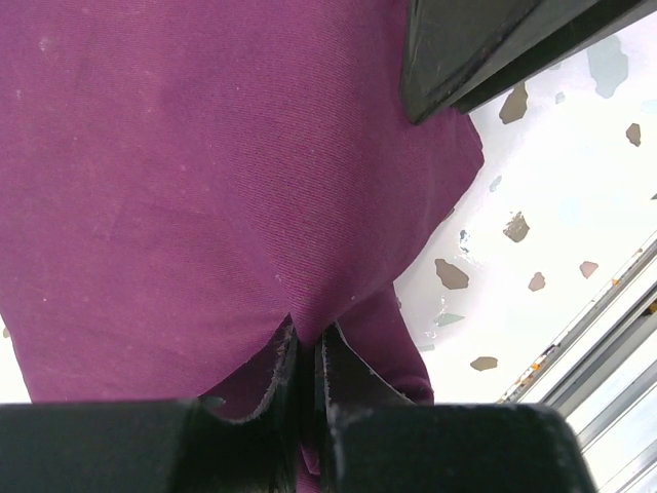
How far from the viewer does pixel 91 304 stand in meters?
0.196

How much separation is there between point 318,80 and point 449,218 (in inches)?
4.35

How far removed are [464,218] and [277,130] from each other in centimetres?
11.8

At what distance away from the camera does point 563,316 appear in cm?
20.1

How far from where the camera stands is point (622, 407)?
8.04 inches

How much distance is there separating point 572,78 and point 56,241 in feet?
0.847

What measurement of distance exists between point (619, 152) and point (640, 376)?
113 millimetres

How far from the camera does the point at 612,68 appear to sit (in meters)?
0.176

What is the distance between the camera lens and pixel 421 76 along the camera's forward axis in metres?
0.108

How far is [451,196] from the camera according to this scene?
174 mm

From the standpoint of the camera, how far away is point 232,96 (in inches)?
4.96

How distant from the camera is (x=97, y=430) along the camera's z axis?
0.032 metres

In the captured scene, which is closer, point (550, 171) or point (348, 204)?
point (348, 204)

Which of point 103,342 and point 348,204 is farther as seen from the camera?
point 103,342

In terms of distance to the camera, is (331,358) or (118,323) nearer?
(331,358)

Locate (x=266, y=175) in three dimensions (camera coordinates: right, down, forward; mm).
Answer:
(-20, -22, 118)

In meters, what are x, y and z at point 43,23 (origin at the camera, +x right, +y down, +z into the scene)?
(-0.130, -0.101, 0.176)

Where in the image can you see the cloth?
(205, 154)
